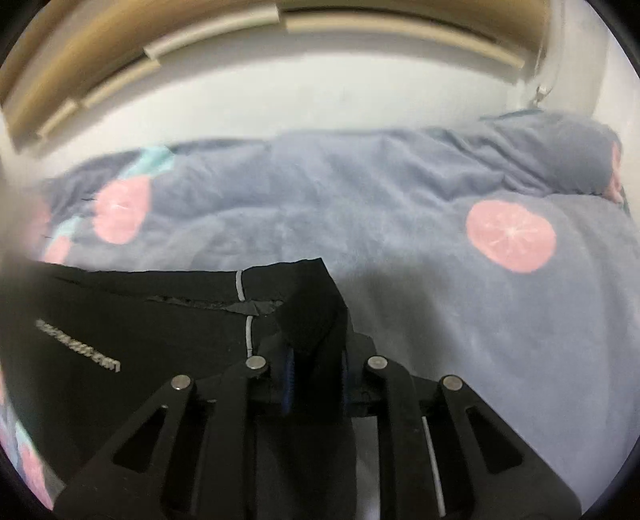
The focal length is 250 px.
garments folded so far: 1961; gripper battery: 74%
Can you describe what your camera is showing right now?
A black gripper holds or presses against a piece of black fabric with light stitching, in front of a soft grey-blue cover with pink round fruit-like shapes, with a white surface and curved wooden trim behind.
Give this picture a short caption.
Gripper at black cloth on a bed
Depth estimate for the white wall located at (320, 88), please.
0.344 metres.
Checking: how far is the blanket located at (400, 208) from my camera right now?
0.299 metres.
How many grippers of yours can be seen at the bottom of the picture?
There is one gripper, with its two jaws close together.
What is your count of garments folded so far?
1961 garments
